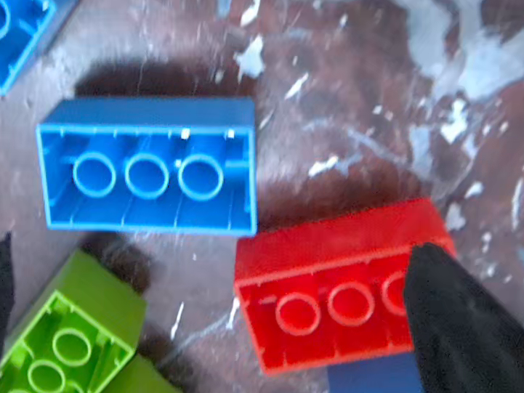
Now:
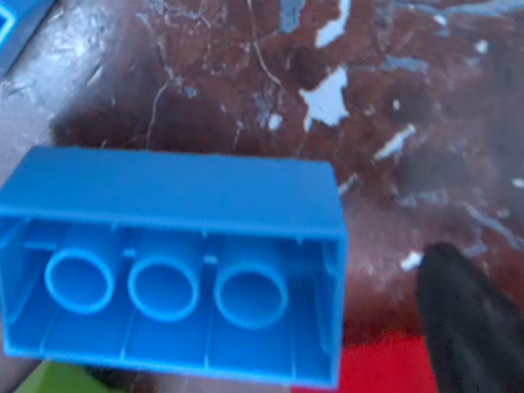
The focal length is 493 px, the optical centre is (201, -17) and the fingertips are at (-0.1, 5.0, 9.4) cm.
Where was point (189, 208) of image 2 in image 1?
[160, 120]
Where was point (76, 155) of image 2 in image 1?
[91, 101]
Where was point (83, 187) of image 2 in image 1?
[96, 111]
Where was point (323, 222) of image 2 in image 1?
[242, 124]
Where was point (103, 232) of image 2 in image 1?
[109, 140]
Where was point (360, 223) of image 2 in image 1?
[279, 143]
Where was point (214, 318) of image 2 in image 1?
[178, 195]
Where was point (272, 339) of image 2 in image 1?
[215, 206]
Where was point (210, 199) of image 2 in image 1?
[173, 114]
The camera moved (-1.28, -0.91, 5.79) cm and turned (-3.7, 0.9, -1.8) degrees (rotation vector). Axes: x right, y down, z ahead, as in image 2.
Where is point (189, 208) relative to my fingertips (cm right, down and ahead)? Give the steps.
Match in image 1: (160, 120)
Lens distortion: small
Corrected for the turn = (160, 120) rotated by (3.7, -0.9, 1.8) degrees = (149, 85)
Parallax in y = 85 - 208 = -123 px
Pixels from centre = 85 - (-17) = 102 px
Depth = (focal length × move down - pixels from centre × move ahead) / parallax = (493 × (-0.91) - 102 × 5.79) / (-123) = (-448.63 - 590.58) / (-123) = -1039.21 / (-123) = 8.4 cm
Right of the camera ≈ -0.2 cm
Down from the camera ≈ 3.6 cm
Offset = (right, down, depth) - fingertips = (-0.2, 3.6, 8.4) - (-0.1, 5.0, 9.4) = (-0.1, -1.4, -1.0) cm
Would the fingertips close on that exact spot? maybe
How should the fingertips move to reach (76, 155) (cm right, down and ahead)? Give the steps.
Match in image 1: (91, 101)
Lens distortion: small
Corrected for the turn = (91, 101) rotated by (3.7, -0.9, 1.8) degrees = (81, 65)
Parallax in y = 65 - 155 = -90 px
Pixels from centre = 65 - (-17) = 82 px
Depth = (focal length × move down - pixels from centre × move ahead) / parallax = (493 × (-0.91) - 82 × 5.79) / (-90) = (-448.63 - 474.78) / (-90) = -923.41 / (-90) = 10.3 cm
Right of the camera ≈ -2.6 cm
Down from the camera ≈ 3.4 cm
Offset = (right, down, depth) - fingertips = (-2.6, 3.4, 10.3) - (-0.1, 5.0, 9.4) = (-2.5, -1.6, 0.9) cm
Would the fingertips close on that exact spot? no
